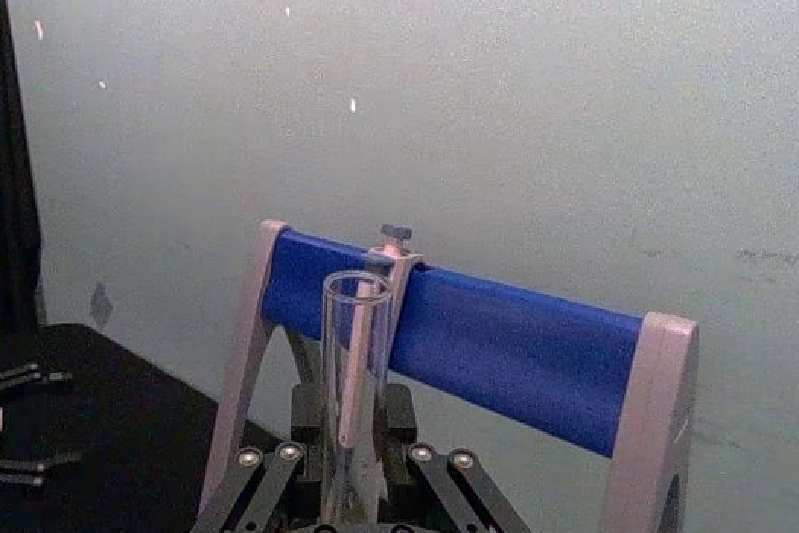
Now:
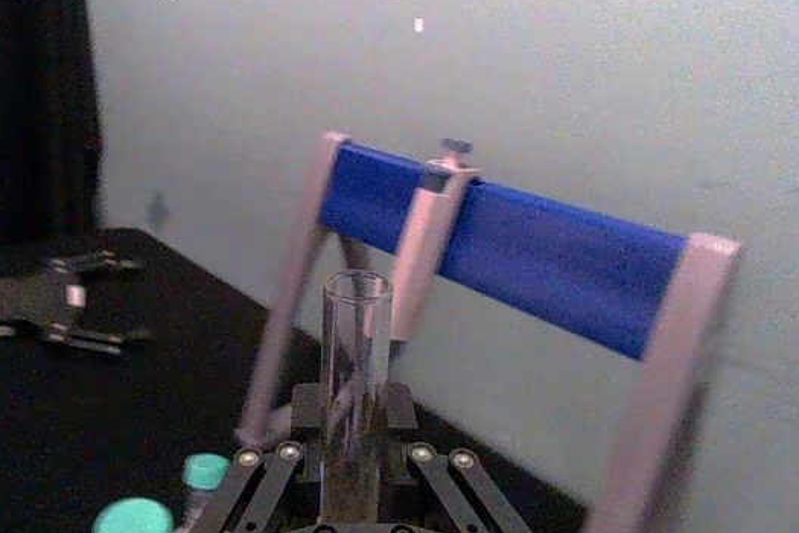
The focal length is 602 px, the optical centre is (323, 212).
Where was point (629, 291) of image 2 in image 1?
[588, 379]
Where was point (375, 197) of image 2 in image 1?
[317, 287]
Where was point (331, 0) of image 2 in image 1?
[265, 85]
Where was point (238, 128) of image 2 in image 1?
[178, 216]
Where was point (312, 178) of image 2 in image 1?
[252, 270]
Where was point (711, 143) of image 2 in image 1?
[652, 213]
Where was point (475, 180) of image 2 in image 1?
[419, 265]
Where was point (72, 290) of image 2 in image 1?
out of view
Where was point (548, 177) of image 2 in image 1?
[495, 254]
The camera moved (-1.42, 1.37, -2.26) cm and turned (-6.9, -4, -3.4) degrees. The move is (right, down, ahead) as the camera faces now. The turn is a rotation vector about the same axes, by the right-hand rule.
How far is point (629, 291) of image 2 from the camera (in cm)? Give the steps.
Match in image 1: (588, 379)
Lens distortion: small
Without the rotation = (588, 379) rotated by (6.9, 4, 3.4) degrees = (623, 324)
Parallax in y = 324 - 291 = 33 px
Pixels from centre = 324 - 212 = 112 px
Depth = (focal length * move down - pixels from centre * move ahead) / parallax = (602 * 1.37 - 112 * (-2.26)) / 33 = (824.74 - (-253.12)) / 33 = 1077.86 / 33 = 32.7 cm
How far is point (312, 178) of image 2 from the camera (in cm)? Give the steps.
Match in image 1: (252, 270)
Lens distortion: small
Without the rotation = (252, 270) rotated by (6.9, 4, 3.4) degrees = (293, 194)
Parallax in x = 293 - 312 = -19 px
Pixels from centre = 293 - 323 = -30 px
Depth = (focal length * move right - pixels from centre * move ahead) / parallax = (602 * (-1.42) - (-30) * (-2.26)) / (-19) = (-854.84 - 67.8) / (-19) = -922.64 / (-19) = 48.6 cm
